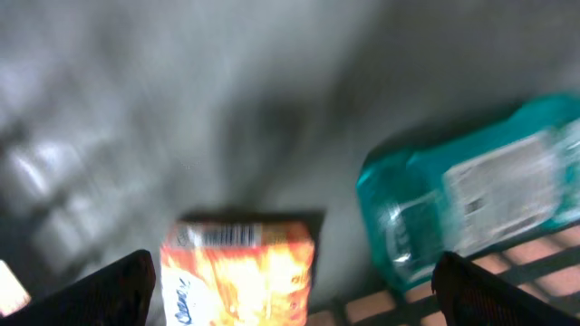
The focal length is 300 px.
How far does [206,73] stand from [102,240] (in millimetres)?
114

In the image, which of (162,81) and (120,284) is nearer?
(120,284)

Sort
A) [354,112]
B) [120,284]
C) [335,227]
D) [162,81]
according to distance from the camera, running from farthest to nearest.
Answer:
[335,227], [354,112], [162,81], [120,284]

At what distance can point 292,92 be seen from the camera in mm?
153

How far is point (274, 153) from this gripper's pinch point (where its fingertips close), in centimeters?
8.0

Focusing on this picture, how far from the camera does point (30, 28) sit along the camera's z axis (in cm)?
12.9

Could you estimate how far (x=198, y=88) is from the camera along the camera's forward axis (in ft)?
0.478

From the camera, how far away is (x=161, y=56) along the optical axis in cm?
13.9

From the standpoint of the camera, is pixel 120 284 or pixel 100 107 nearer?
pixel 120 284

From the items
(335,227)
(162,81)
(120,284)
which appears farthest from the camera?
(335,227)

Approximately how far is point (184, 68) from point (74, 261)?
13.1 centimetres

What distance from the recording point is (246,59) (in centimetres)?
14.3

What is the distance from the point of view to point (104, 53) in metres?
0.136

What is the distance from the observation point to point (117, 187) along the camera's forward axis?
0.160m

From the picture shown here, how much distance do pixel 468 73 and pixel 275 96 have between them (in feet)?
0.355

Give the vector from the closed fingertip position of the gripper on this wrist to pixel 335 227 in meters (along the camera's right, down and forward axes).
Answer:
(0.029, 0.007, 0.092)

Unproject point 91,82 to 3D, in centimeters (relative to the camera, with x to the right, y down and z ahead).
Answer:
(-9.6, -3.9, 14.0)

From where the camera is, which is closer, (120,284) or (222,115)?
(120,284)

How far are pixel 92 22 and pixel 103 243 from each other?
4.65 inches

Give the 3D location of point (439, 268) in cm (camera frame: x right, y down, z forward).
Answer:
(4.7, 3.3, 9.2)

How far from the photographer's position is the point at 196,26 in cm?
13.5

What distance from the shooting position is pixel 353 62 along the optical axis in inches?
6.02

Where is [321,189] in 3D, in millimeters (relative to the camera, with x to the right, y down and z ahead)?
(17, 16, 176)

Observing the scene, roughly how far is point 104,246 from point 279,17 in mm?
160

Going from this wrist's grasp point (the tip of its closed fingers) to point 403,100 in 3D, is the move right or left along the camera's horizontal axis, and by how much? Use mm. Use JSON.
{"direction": "right", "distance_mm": 64}

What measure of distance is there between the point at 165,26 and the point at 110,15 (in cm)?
2.3

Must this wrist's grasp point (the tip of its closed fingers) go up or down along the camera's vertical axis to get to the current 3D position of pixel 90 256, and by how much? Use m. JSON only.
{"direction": "down", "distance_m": 0.021}
